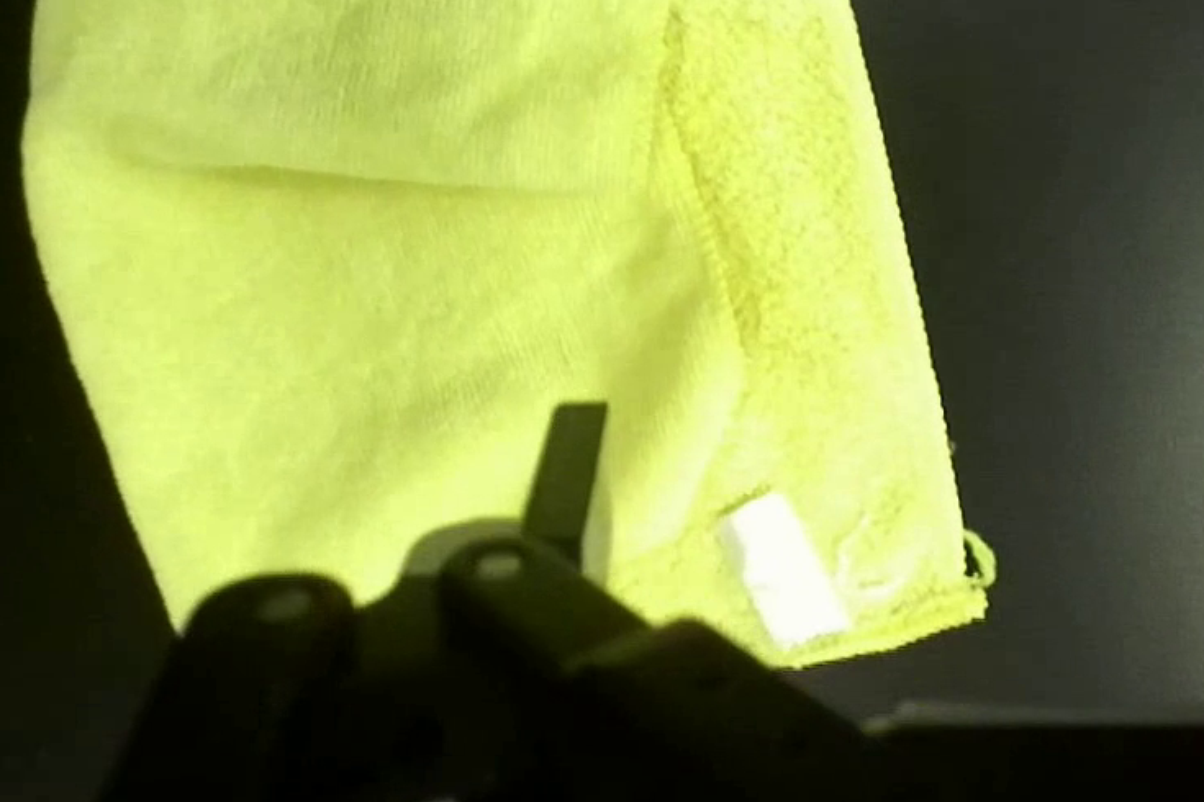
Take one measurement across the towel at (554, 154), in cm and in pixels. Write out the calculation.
Actual span ≈ 19.4 cm
Edge pixels: (46, 278), (866, 79)
Span in the image = √((866 - 46)² + (278 - 79)²) = 844 px
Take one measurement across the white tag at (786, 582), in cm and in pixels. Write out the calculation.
Actual span ≈ 3.7 cm
Edge pixels: (747, 505), (815, 637)
Span in the image = √((815 - 747)² + (637 - 505)²) = 148 px
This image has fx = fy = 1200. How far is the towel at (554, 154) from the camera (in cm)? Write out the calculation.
Depth = focal length × actual span / span in the image = 1200 × 19.4 / 844 = 27.6 cm
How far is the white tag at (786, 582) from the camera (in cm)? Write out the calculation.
Depth = focal length × actual span / span in the image = 1200 × 3.7 / 148 = 30.0 cm
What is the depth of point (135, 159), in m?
0.266
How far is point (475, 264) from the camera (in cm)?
27.9
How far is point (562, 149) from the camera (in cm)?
26.4
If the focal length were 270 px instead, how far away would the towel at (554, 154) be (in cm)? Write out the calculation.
Depth = focal length × actual span / span in the image = 270 × 19.4 / 844 = 6.2 cm
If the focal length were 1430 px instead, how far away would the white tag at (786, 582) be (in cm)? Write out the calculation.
Depth = focal length × actual span / span in the image = 1430 × 3.7 / 148 = 35.8 cm
